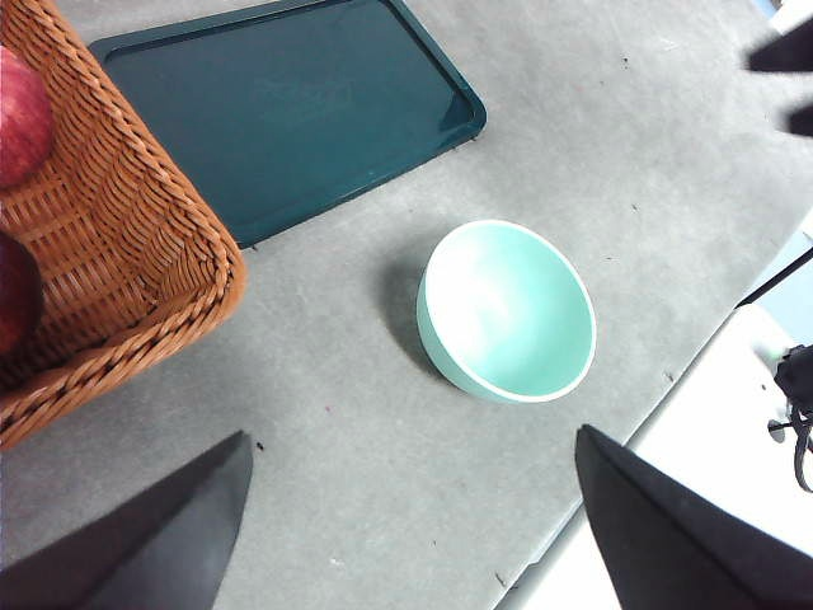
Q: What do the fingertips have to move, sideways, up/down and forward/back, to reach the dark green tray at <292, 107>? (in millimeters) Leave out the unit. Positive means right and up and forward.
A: [-89, 59, 328]
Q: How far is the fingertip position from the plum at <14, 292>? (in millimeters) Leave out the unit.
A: 211
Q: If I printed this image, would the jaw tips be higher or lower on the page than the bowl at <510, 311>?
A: lower
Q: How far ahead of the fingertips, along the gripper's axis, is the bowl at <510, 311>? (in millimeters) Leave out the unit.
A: 289
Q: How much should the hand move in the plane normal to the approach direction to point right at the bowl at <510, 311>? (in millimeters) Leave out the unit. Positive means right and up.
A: [68, -81]
